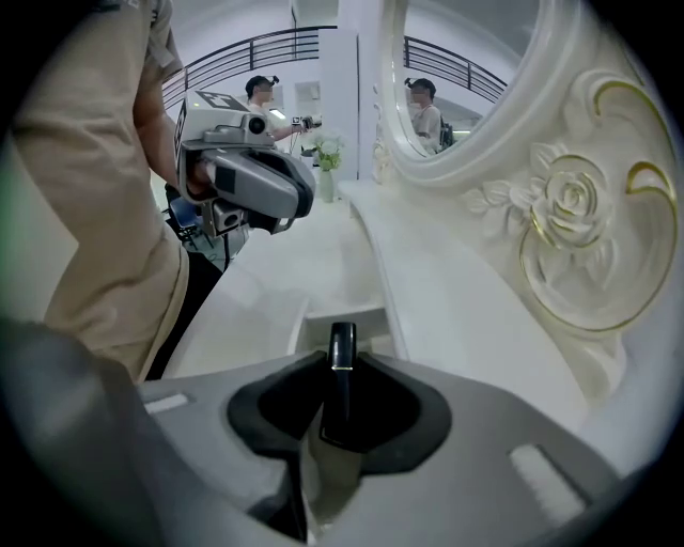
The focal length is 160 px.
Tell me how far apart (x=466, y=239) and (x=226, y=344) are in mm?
355

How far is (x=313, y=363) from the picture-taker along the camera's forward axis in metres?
0.091

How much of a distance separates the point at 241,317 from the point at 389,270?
22.1 centimetres

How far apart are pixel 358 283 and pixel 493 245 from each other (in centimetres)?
20.0

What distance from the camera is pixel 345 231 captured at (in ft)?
1.399

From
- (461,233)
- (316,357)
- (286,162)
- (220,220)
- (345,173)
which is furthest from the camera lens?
(345,173)

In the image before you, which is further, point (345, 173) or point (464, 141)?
point (345, 173)

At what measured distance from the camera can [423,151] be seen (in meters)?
0.273

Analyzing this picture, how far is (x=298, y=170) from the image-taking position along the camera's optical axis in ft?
0.388

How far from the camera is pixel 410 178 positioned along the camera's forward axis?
280 millimetres

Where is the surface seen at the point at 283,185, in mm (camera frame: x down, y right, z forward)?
(-58, -39, 96)

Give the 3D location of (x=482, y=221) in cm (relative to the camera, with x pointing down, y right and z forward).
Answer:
(-6.1, 16.6, 15.3)

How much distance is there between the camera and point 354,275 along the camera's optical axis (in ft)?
0.947

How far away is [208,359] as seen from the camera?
16.1cm

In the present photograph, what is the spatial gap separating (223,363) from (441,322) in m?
0.241

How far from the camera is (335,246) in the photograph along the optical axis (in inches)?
14.54

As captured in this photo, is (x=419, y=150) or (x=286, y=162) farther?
(x=419, y=150)
